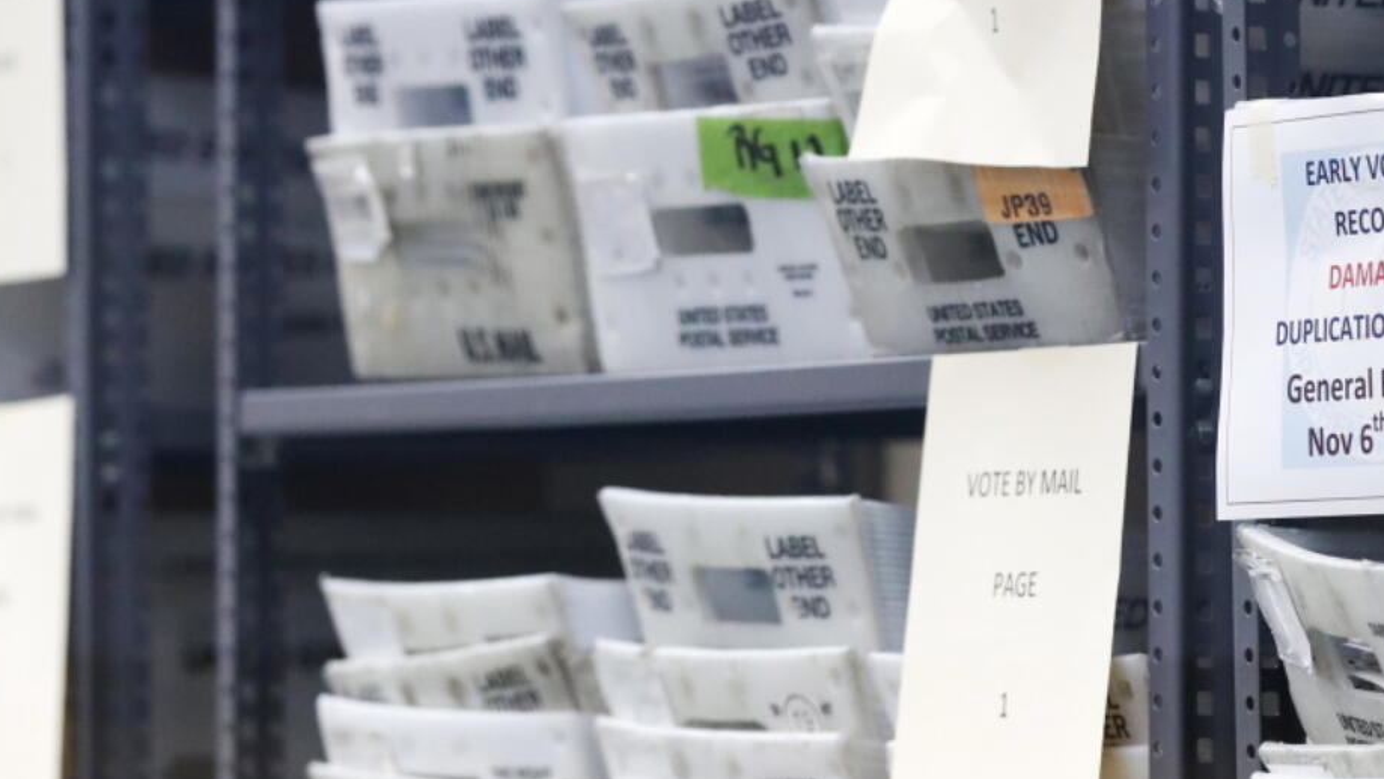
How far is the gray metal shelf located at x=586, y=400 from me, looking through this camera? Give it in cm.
Approximately 319.6 centimetres.
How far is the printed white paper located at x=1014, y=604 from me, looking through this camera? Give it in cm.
Approximately 289.7 centimetres.
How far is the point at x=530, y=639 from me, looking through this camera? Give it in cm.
Approximately 322.8 centimetres.
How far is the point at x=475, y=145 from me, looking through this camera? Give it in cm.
Approximately 329.1 centimetres.
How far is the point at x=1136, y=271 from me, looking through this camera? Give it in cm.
Approximately 292.8 centimetres.
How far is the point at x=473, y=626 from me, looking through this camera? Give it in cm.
Approximately 327.8 centimetres.
